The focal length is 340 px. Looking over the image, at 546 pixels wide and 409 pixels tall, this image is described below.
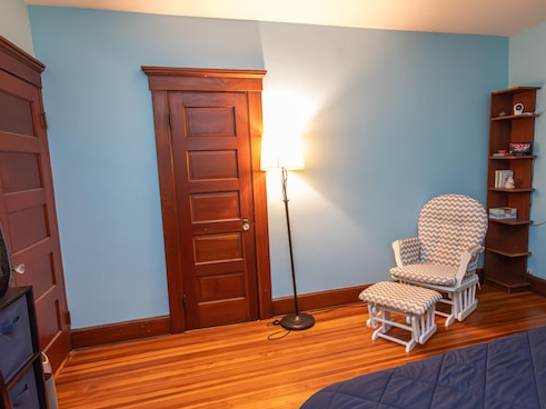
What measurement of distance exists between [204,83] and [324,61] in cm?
110

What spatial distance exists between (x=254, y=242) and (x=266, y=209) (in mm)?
323

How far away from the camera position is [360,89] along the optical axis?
313 cm

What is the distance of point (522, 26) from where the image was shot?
10.1 ft

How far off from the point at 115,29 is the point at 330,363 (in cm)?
299

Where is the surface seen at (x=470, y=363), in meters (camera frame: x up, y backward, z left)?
(-0.66, -1.34, -0.82)

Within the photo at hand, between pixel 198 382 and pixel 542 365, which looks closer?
pixel 542 365

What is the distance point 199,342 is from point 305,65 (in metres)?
2.56

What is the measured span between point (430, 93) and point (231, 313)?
2898mm

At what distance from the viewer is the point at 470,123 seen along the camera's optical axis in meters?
3.40

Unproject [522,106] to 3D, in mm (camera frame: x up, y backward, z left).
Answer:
(985, -3156, -2490)

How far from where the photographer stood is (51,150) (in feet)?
8.78

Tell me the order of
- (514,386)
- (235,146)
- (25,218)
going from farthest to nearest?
(235,146)
(25,218)
(514,386)

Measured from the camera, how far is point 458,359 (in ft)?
4.55

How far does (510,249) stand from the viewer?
11.2 feet

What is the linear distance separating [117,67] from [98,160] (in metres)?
0.74

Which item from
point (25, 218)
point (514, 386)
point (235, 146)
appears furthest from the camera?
point (235, 146)

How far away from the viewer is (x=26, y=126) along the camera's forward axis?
2382 mm

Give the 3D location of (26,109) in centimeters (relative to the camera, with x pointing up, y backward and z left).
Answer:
(64, -239, 165)

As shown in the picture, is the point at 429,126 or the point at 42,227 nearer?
the point at 42,227

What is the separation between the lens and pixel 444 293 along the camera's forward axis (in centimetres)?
337

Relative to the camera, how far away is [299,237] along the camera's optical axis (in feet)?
10.4
